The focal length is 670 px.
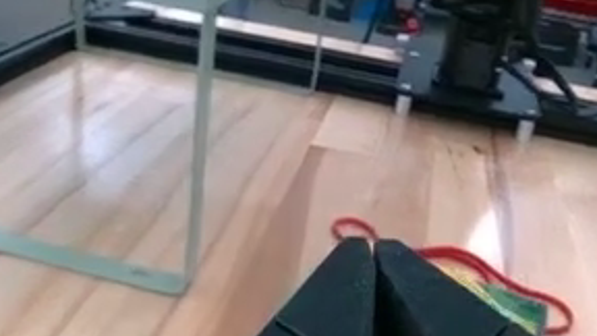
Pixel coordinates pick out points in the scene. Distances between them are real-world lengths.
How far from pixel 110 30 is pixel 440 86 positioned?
12.30 inches

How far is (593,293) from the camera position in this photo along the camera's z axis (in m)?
0.376

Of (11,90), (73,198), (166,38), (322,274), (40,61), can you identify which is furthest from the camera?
(166,38)

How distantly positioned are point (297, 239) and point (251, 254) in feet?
0.103

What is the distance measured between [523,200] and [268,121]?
0.663 feet

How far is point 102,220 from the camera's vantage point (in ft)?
1.242

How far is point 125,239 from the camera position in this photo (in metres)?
0.365

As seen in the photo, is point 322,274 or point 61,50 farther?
point 61,50

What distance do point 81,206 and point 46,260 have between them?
5.7cm

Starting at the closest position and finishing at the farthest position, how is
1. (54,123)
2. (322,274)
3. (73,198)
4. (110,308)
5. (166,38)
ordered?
(322,274), (110,308), (73,198), (54,123), (166,38)

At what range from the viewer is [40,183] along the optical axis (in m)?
0.408

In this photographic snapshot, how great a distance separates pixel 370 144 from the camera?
52.1 cm

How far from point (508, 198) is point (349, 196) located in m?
0.119

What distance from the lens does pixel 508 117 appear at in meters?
0.574

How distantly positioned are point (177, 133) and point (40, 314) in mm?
212

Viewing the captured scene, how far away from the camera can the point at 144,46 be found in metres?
0.636

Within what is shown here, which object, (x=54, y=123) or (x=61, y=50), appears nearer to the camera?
(x=54, y=123)

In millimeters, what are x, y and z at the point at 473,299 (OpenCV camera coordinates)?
(21, 16, 81)

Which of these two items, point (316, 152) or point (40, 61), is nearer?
point (316, 152)

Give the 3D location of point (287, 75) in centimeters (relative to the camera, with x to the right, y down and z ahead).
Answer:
(-1.0, -8.5, 61.6)

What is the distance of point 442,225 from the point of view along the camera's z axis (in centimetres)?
42.3

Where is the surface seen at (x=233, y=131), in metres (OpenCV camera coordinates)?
(-0.049, -0.028, 0.510)

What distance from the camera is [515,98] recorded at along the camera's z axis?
593 millimetres
